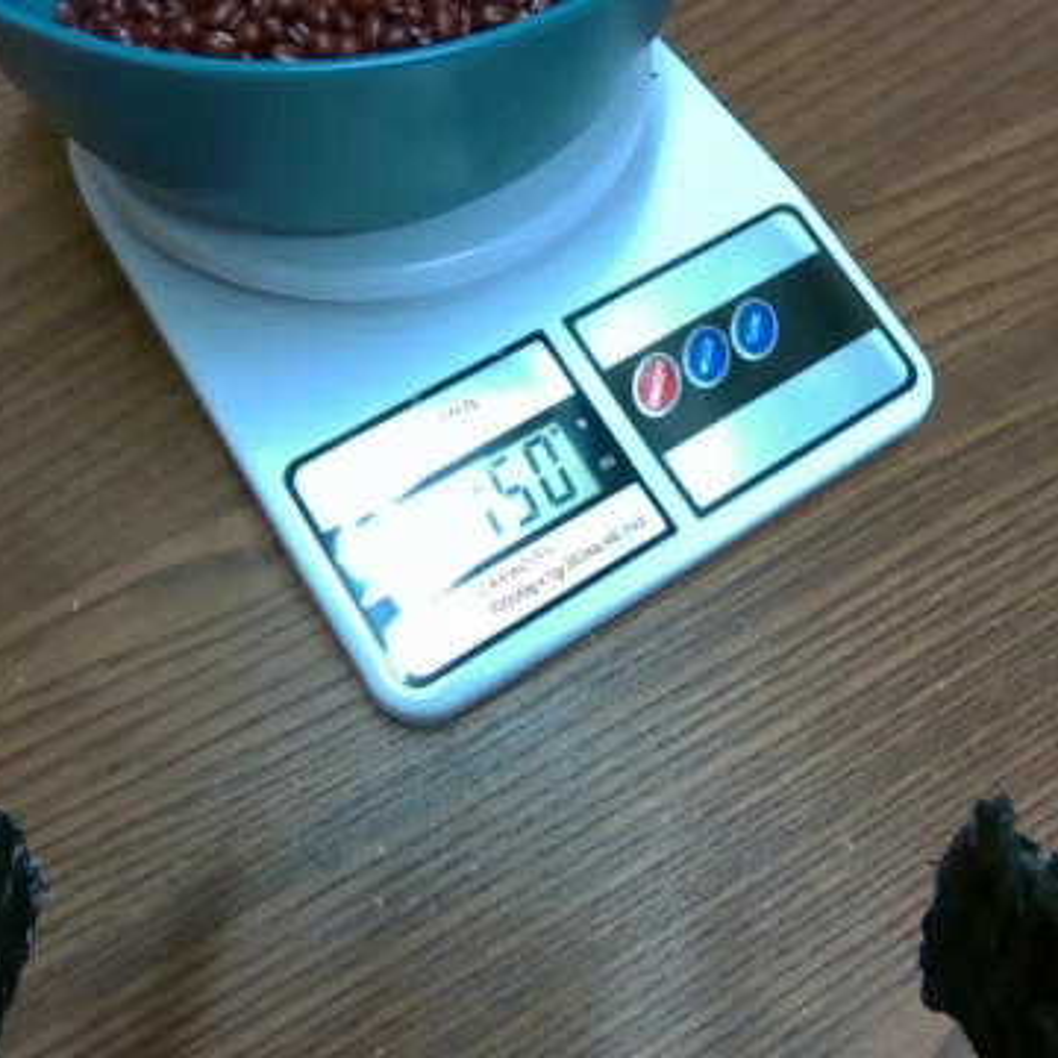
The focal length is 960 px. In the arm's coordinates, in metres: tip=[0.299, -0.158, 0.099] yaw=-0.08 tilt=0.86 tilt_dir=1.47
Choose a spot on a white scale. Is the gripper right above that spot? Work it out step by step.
White scale: pixel (533, 386)
Going straight down, the gripper lands at: (479, 904)
Offset right in the image ≈ 0.009 m
Offset up in the image ≈ 0.108 m
Image right, in the arm's axes = (cos(yaw), sin(yaw)) = (cos(-0.08), sin(-0.08)) = (0.997, -0.080)
Image up, in the arm's axes = (-sin(yaw), cos(yaw)) = (0.080, 0.997)
Move = offset right * image right + offset up * image up = 0.009 * (0.997, -0.080) + 0.108 * (0.080, 0.997) = (0.018, 0.107) m
New position = tip + move = (0.299, -0.158) + (0.018, 0.107) = (0.317, -0.051) m
Length of the move = sqrt(0.018^2 + 0.107^2) = 0.109 m
Lined up (within 0.02 m)? 0.109 >= 0.02, so no
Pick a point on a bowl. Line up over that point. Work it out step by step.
Bowl: pixel (324, 145)
Going straight down, the gripper lands at: (479, 904)
Offset right in the image ≈ -0.029 m
Offset up in the image ≈ 0.115 m
Image right, in the arm's axes = (cos(yaw), sin(yaw)) = (cos(-0.08), sin(-0.08)) = (0.997, -0.080)
Image up, in the arm's axes = (-sin(yaw), cos(yaw)) = (0.080, 0.997)
Move = offset right * image right + offset up * image up = -0.029 * (0.997, -0.080) + 0.115 * (0.080, 0.997) = (-0.020, 0.117) m
New position = tip + move = (0.299, -0.158) + (-0.020, 0.117) = (0.279, -0.041) m
Length of the move = sqrt((-0.020)^2 + 0.117^2) = 0.119 m
Lined up before the move (within 0.02 m)? 0.119 >= 0.02, so no
